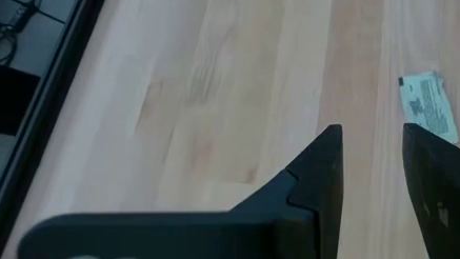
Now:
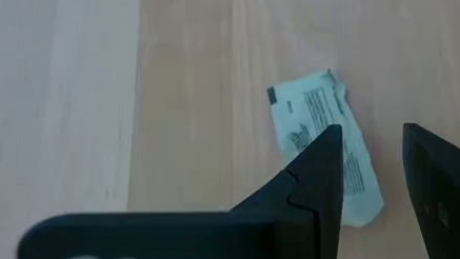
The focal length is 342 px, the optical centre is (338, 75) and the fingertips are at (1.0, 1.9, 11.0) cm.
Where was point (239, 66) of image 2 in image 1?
[383, 64]
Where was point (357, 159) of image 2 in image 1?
[445, 118]
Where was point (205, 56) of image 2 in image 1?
[365, 57]
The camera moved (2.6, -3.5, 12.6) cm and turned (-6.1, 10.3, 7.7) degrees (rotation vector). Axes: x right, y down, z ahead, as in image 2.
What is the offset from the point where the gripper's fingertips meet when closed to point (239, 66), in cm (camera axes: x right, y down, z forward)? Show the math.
Match in image 1: (383, 64)
Lens distortion: small
With the camera's turn undone = (383, 64) rotated by (6.1, -10.3, -7.7) degrees = (317, 26)
Disparity in x = 317 - 239 = 78 px
Pixels from centre = 317 - 338 = -21 px
Depth = (focal length * move right - pixels from centre * move ahead) / disparity = (342 * 2.6 - (-21) * 12.6) / 78 = (889.2 - (-264.6)) / 78 = 1153.8 / 78 = 14.8 cm
Right of the camera = (x - centre x) * depth / focal length = (239 - 338) * 14.8 / 342 = -4.3 cm
Down from the camera = (y - centre y) * depth / focal length = (66 - 75) * 14.8 / 342 = -0.4 cm
From the fingertips = (right, down, depth) - fingertips = (-4.3, -0.4, 14.8) - (1.0, 1.9, 11.0) = (-5.3, -2.3, 3.8) cm
Between the fingers? no
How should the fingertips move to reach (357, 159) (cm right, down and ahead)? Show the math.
Match in image 1: (445, 118)
Lens distortion: small
With the camera's turn undone = (445, 118) rotated by (6.1, -10.3, -7.7) degrees = (382, 70)
Disparity in y = 70 - 159 = -89 px
Pixels from centre = 70 - 75 = -5 px
Depth = (focal length * move down - pixels from centre * move ahead) / disparity = (342 * (-3.5) - (-5) * 12.6) / (-89) = (-1197 - (-63)) / (-89) = -1134 / (-89) = 12.7 cm
Right of the camera = (x - centre x) * depth / focal length = (357 - 338) * 12.7 / 342 = 0.7 cm
Down from the camera = (y - centre y) * depth / focal length = (159 - 75) * 12.7 / 342 = 3.1 cm
From the fingertips = (right, down, depth) - fingertips = (0.7, 3.1, 12.7) - (1.0, 1.9, 11.0) = (-0.3, 1.2, 1.7) cm
Between the fingers? maybe
